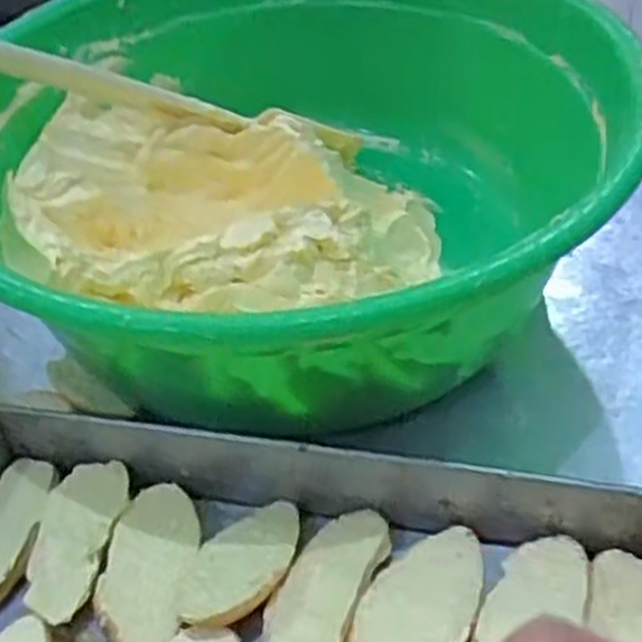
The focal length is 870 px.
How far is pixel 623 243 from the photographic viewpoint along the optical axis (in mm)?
612

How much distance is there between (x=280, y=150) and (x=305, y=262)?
0.459 ft

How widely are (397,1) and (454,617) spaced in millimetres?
463

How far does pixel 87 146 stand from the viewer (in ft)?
2.016

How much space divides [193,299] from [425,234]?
0.208 metres

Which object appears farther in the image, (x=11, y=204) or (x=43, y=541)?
(x=11, y=204)

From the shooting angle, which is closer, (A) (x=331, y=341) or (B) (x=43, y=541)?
(A) (x=331, y=341)

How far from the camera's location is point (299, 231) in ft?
1.630

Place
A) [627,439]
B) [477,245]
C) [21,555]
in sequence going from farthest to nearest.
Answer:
[477,245]
[627,439]
[21,555]

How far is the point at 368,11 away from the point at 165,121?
0.190 m

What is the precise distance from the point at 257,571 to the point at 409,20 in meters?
0.445

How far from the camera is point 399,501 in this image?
44.3 centimetres

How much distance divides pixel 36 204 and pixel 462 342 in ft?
0.921

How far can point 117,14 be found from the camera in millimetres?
659

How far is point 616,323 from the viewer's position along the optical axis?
554mm

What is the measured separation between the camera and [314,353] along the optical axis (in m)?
0.402

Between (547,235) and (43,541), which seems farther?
(43,541)

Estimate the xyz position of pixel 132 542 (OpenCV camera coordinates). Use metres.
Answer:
(-0.094, 0.111, 0.441)

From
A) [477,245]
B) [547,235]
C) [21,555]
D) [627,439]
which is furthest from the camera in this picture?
[477,245]

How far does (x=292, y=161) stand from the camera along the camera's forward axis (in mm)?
600

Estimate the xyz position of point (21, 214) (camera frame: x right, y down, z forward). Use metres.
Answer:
(-0.179, -0.064, 0.519)

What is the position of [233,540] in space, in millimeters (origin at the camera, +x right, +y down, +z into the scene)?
(-43, 109, 435)

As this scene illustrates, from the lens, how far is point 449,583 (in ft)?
1.358
